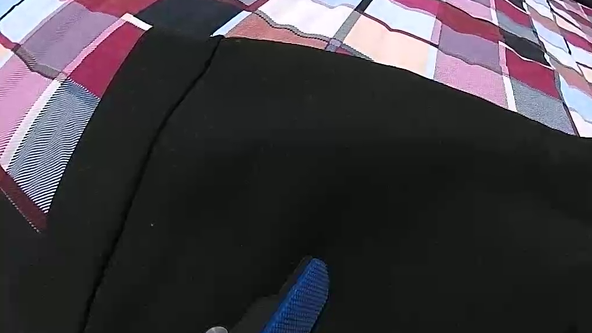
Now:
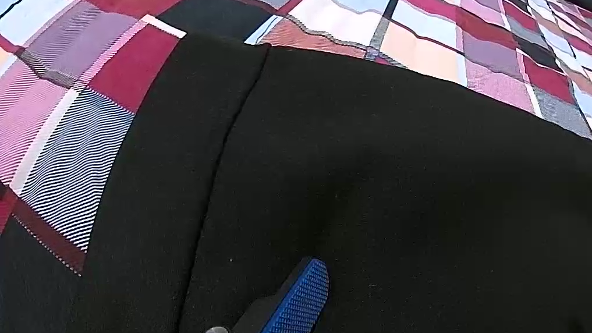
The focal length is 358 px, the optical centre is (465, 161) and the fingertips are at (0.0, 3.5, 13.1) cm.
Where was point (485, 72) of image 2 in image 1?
[458, 64]
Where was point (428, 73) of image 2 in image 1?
[389, 63]
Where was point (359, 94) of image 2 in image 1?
[298, 80]
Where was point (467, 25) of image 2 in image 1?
[448, 19]
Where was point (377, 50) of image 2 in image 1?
[340, 42]
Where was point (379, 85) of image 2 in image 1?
[321, 73]
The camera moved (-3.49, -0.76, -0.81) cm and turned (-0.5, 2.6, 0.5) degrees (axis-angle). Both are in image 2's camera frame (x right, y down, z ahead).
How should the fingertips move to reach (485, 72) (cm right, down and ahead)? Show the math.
Same point in image 1: (458, 64)
Lens distortion: small
Without the rotation = (458, 64) rotated by (0.5, -2.6, -0.5) degrees = (441, 61)
Disparity in x = 441 − 485 = -44 px
Pixels from centre = 441 − 465 = -24 px
Depth = (focal length × move right − pixels from centre × move ahead) / disparity = (358 × (-3.49) − (-24) × (-0.81)) / (-44) = (-1249.42 − 19.44) / (-44) = -1268.86 / (-44) = 28.8 cm
Right of the camera = (x − centre x) × depth / focal length = (485 − 465) × 28.8 / 358 = 1.6 cm
Down from the camera = (y − centre y) × depth / focal length = (72 − 161) × 28.8 / 358 = -7.2 cm
From the fingertips = (right, down, depth) − fingertips = (1.6, -7.2, 28.8) − (0.0, 3.5, 13.1) = (1.6, -10.7, 15.7) cm
Between the fingers? no
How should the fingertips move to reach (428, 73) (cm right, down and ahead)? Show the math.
Same point in image 1: (389, 63)
Lens distortion: small
Without the rotation = (389, 63) rotated by (0.5, -2.6, -0.5) degrees = (371, 59)
Disparity in x = 371 − 428 = -57 px
Pixels from centre = 371 − 465 = -94 px
Depth = (focal length × move right − pixels from centre × move ahead) / disparity = (358 × (-3.49) − (-94) × (-0.81)) / (-57) = (-1249.42 − 76.14) / (-57) = -1325.56 / (-57) = 23.3 cm
Right of the camera ≈ -2.5 cm
Down from the camera ≈ -5.9 cm
From the fingertips = (right, down, depth) − fingertips = (-2.5, -5.9, 23.3) − (0.0, 3.5, 13.1) = (-2.5, -9.4, 10.2) cm
Between the fingers? no
